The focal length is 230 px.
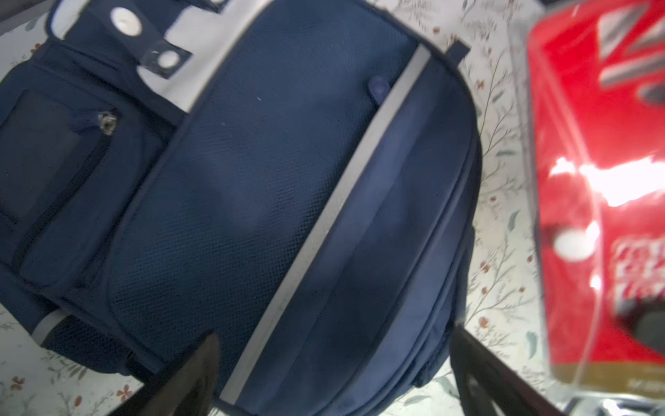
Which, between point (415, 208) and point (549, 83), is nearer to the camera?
point (549, 83)

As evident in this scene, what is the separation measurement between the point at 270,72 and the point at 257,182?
6.5 cm

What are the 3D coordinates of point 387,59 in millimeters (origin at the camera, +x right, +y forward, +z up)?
(35, 148, 88)

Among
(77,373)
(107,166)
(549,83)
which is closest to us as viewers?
(549,83)

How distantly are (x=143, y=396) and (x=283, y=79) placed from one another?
146mm

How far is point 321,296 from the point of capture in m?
0.127

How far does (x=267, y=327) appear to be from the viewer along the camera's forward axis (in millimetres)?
125

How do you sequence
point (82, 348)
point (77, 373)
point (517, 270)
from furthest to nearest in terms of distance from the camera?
point (517, 270) → point (77, 373) → point (82, 348)

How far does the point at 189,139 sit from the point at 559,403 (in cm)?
42.5

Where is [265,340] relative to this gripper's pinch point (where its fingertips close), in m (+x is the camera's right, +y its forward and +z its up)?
(-0.035, 0.029, -0.016)

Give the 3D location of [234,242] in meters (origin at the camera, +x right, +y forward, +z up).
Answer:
(-0.054, 0.130, -0.019)

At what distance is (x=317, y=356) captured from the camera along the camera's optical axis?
126mm

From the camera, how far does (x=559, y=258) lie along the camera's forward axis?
10.1 cm

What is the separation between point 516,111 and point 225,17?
36.4 centimetres

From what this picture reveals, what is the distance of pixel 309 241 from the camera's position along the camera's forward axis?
13.0 cm

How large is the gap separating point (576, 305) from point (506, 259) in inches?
7.90

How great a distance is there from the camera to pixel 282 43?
5.75 inches

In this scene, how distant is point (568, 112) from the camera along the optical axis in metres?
0.089

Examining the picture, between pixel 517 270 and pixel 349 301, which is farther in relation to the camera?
pixel 517 270

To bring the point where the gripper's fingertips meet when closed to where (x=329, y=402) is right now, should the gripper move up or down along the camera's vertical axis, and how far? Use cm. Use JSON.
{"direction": "down", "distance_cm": 4.8}

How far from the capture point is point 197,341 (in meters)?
0.084

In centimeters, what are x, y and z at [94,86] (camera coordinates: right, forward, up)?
(-17.4, 17.0, 8.3)

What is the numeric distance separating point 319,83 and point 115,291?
159 mm

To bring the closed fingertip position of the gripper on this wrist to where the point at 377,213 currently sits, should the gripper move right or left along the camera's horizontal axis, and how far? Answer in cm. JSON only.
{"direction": "right", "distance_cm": 2.6}

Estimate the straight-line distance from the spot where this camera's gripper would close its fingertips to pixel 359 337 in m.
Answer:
0.038

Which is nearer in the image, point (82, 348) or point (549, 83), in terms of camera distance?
point (549, 83)

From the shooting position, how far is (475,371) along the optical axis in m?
0.076
